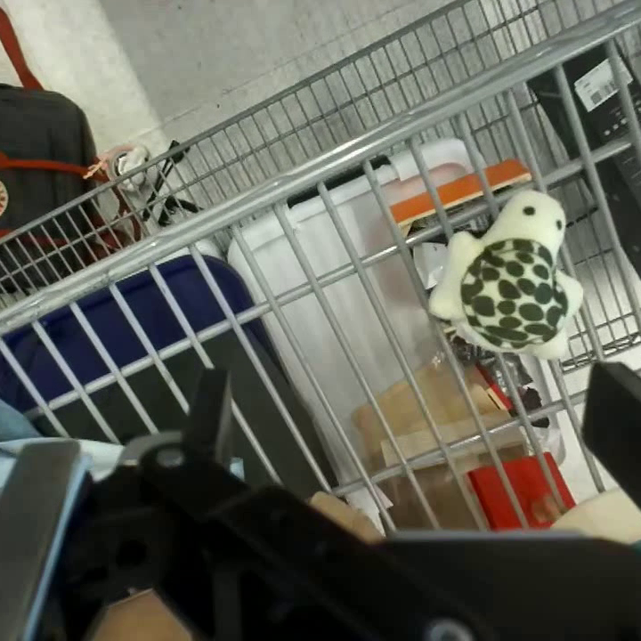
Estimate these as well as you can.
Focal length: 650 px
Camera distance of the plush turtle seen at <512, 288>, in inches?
approx. 9.7 inches
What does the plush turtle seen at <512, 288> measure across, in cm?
approx. 5.5 centimetres
